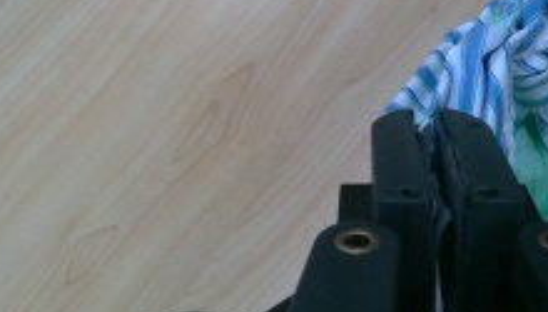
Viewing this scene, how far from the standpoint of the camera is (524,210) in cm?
7.1

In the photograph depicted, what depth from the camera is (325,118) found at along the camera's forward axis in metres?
0.250

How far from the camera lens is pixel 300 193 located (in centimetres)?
24.1

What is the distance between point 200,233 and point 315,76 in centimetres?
8.9

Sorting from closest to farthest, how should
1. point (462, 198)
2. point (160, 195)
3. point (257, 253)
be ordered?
point (462, 198) → point (257, 253) → point (160, 195)

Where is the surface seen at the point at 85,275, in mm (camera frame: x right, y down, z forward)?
(-81, 52, 257)

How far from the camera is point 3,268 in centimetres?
27.1

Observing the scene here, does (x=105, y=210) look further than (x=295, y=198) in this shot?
Yes

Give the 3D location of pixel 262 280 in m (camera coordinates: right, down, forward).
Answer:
(-0.004, 0.052, 0.232)

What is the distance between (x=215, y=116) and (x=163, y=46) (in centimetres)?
5.5

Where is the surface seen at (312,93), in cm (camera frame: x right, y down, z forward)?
(1.9, -3.0, 25.7)

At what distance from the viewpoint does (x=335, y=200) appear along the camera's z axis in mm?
235

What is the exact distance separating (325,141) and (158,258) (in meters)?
0.089

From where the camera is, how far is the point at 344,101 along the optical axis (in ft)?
0.822

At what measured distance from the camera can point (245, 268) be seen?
0.236m

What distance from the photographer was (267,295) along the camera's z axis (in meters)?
0.229

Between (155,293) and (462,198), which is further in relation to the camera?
(155,293)

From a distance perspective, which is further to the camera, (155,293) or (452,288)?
(155,293)

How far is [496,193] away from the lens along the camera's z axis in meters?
0.073

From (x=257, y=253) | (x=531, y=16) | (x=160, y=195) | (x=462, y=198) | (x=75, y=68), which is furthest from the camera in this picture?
(x=75, y=68)

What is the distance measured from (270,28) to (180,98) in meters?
0.057

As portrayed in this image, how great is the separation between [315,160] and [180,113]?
74 millimetres

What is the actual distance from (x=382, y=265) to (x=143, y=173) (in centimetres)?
21.4
